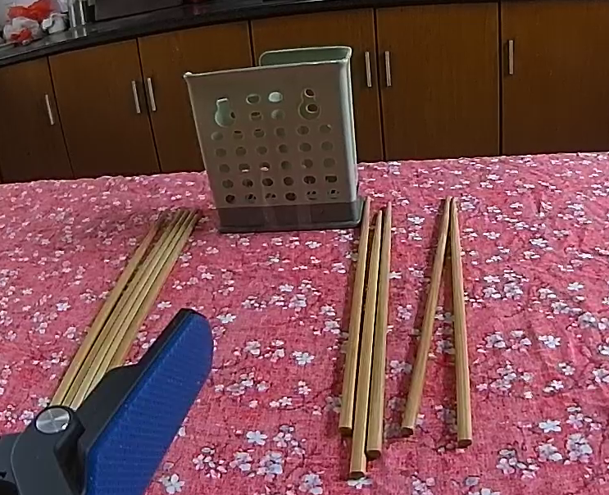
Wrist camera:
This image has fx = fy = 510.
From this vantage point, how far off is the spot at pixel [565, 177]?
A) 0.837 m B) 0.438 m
B
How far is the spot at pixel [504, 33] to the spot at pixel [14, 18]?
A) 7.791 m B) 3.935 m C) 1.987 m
C
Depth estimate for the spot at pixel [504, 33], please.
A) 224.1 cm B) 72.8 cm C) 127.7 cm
C
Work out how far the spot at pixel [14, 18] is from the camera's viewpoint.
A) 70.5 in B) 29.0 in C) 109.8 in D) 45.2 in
A
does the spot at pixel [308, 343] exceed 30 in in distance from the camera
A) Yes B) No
B
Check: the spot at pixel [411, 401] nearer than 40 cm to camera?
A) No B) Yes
B
